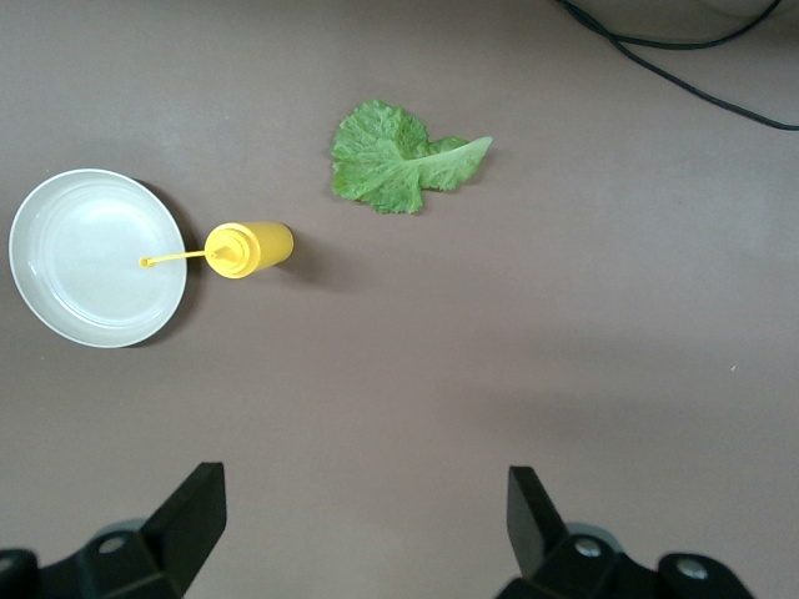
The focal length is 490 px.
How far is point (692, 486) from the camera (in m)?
0.591
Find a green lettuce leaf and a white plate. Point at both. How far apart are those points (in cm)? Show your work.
Green lettuce leaf: pixel (387, 161), depth: about 51.7 cm
White plate: pixel (84, 227), depth: about 54.5 cm
Offset across the image: about 35.2 cm
Depth offset = 54.5 - 51.7 = 2.8 cm
Distance = sqrt(offset across the image^2 + depth offset^2) = sqrt(35.2^2 + 2.8^2) = 35.3 cm
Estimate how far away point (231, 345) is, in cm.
57.3
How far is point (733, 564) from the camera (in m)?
0.607
